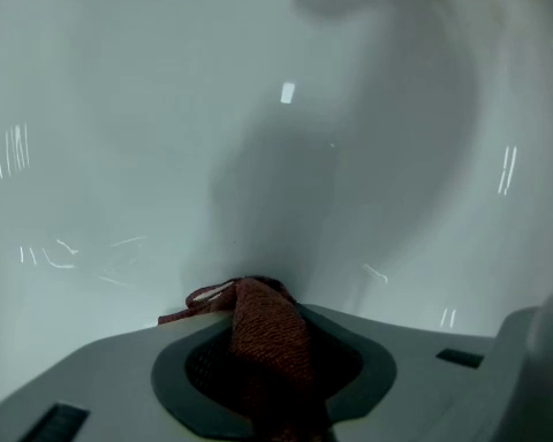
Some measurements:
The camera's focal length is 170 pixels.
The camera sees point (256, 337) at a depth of 72 mm.
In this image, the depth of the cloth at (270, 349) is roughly 68 mm.
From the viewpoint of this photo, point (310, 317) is 87 mm away.
